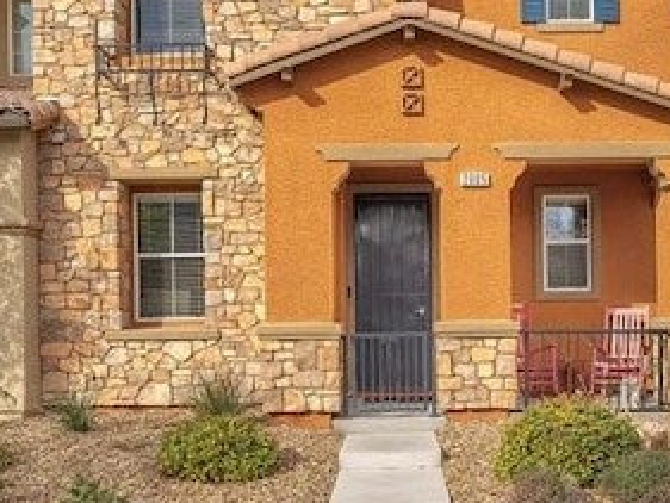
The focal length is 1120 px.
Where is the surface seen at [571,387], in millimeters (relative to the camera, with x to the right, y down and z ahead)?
(3019, 1735, 14236)

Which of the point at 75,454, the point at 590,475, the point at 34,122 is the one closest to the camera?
the point at 590,475

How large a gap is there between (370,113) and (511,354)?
125 inches

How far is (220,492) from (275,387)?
3.03m

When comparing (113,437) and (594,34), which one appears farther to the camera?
(594,34)

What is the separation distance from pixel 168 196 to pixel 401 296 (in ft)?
11.1

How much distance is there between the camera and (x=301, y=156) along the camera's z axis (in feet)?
42.3

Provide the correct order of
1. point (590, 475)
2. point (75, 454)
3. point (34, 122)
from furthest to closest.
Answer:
point (34, 122)
point (75, 454)
point (590, 475)

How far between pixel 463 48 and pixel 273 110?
231cm

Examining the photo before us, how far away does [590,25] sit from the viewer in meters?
15.3

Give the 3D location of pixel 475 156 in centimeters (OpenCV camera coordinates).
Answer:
(162, -110, 1281)

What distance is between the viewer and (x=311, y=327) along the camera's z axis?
12610 mm

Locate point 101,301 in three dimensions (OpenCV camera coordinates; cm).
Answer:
(-294, 63, 1445)

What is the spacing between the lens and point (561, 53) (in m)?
12.7

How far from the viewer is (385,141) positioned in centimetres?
1287

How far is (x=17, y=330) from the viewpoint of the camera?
45.8 ft

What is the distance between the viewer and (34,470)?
34.6 ft

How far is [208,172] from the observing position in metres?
14.4

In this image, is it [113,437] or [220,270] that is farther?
[220,270]

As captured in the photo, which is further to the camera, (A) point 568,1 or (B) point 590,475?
(A) point 568,1

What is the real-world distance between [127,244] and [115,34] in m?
2.69

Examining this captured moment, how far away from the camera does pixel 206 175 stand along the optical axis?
14.4 metres

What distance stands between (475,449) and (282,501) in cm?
249
